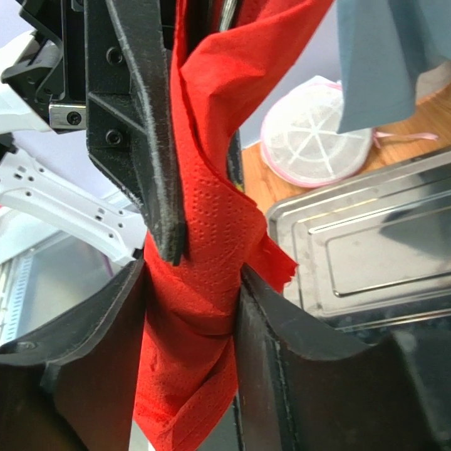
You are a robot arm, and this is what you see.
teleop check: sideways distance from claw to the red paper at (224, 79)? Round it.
right by 1 cm
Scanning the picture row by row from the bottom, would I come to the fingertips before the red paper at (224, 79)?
yes
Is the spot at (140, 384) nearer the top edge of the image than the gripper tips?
no
